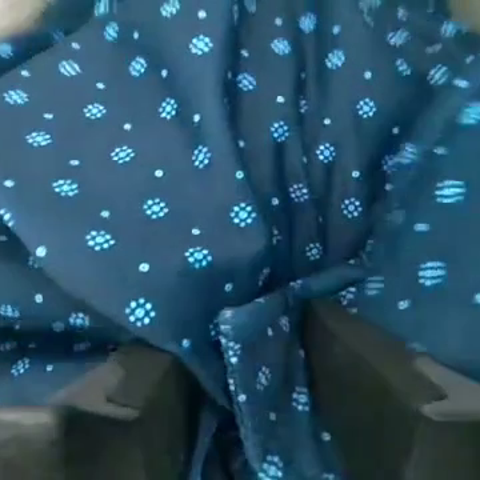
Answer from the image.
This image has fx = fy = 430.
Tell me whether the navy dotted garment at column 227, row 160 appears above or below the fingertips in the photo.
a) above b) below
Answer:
a
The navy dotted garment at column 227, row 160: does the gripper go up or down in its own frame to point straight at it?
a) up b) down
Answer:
a
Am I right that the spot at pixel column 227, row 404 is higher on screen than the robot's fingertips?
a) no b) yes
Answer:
a
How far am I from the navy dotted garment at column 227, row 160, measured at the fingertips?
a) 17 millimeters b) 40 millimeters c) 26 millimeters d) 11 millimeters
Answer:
b
